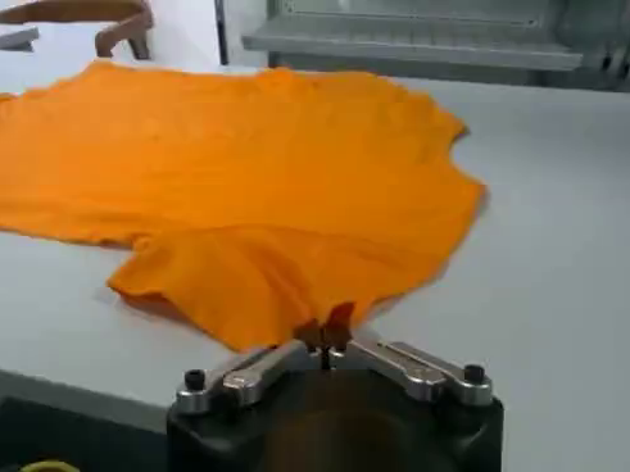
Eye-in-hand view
Who's closer to the camera, the sleeve seen at 303,290 or point 172,381?
Answer: The closer one is point 172,381.
Could you estimate how far point 421,219 is from the camera?
Answer: Its depth is about 32.5 cm.
Depth order question: does point 402,180 come after point 531,46 going away from the camera? True or false?
Answer: False.
How far back from the lens is point 288,187?
Answer: Approximately 36.3 cm.
Would you say point 617,21 is behind point 483,339, depth-wise, from the camera's view? True or false?
Answer: True.
Could you tell me how far apart the sleeve seen at 303,290 and point 483,339 really are?
Answer: About 10.4 cm, straight-line.
Find the real distance, not the image one, between point 288,187 and point 531,46.
Answer: The distance is about 108.2 cm.
